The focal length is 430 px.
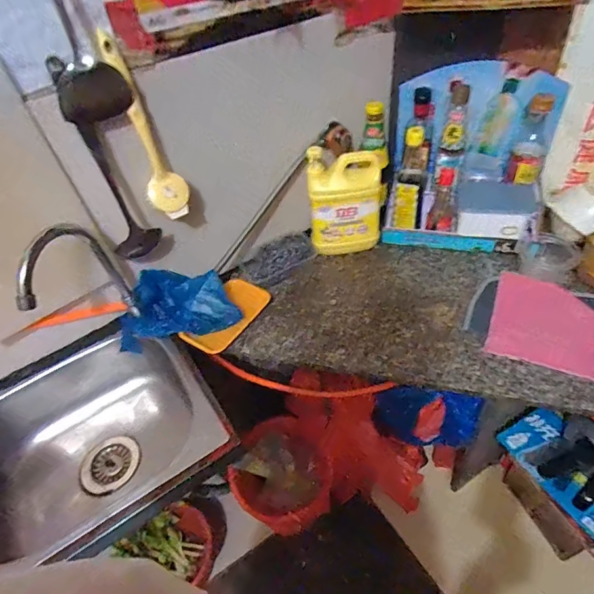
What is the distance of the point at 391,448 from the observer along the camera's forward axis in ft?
3.62

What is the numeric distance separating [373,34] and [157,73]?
416mm

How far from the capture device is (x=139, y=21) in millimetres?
551

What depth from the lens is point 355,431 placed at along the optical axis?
112.5cm

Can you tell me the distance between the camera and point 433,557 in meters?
1.26

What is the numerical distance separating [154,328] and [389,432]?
0.65 meters

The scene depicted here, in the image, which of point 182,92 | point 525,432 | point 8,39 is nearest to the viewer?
point 8,39

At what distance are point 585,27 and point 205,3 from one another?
637 mm

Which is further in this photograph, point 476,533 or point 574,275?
point 476,533

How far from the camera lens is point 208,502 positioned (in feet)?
3.95

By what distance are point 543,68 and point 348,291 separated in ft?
1.79

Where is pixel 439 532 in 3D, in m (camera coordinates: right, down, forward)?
(0.424, 0.699, 1.271)

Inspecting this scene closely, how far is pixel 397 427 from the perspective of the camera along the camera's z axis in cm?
110.2

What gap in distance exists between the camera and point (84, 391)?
0.85 metres

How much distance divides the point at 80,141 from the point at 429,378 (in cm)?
65.5

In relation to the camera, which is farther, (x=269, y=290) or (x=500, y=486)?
(x=500, y=486)

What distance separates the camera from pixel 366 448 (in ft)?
3.66

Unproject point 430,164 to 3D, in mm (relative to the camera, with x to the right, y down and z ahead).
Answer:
(283, -281, 905)

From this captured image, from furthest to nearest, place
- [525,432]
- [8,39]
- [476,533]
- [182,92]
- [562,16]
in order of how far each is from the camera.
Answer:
[476,533], [525,432], [562,16], [182,92], [8,39]

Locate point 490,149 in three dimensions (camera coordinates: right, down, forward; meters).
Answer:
(0.409, -0.312, 0.901)

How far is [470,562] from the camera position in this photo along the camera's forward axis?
4.037ft

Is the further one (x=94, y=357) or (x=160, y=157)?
(x=94, y=357)

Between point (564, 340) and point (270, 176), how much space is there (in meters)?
0.61
